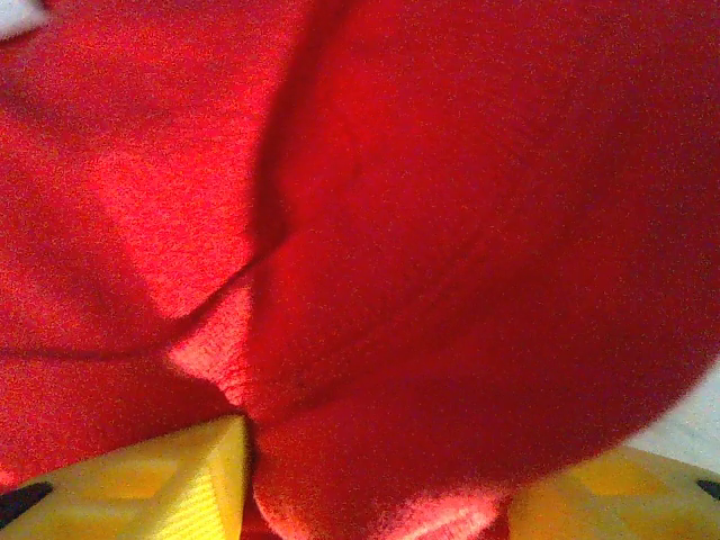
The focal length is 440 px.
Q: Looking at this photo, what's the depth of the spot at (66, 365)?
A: 8.9 cm
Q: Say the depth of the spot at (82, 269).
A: 9.0 cm
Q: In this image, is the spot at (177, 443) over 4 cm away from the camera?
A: yes
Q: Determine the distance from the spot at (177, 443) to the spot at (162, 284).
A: 3.1 cm
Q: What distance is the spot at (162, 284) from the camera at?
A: 8.9 cm
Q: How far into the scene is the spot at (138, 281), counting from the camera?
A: 8.9 cm
